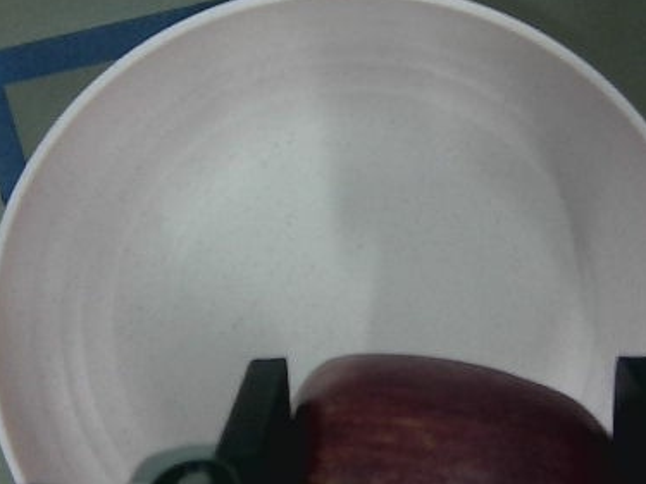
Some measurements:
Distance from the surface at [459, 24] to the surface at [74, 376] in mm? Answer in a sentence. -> A string stretched from the surface at [74, 376] to the surface at [459, 24] would measure 148 millimeters.
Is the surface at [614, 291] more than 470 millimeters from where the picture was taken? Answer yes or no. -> no
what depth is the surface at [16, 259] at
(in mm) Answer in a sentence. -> Looking through the camera, the surface at [16, 259] is about 223 millimeters away.
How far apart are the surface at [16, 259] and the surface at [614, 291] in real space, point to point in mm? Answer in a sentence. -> From the surface at [16, 259] to the surface at [614, 291] it is 166 millimeters.
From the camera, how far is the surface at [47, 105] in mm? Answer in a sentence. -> Along the camera's viewing axis, the surface at [47, 105] is 236 millimeters out.
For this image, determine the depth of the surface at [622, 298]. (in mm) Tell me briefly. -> The depth at the surface at [622, 298] is 228 millimeters.
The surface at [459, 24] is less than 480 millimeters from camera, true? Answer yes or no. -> yes
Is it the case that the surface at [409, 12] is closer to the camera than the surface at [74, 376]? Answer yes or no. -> yes
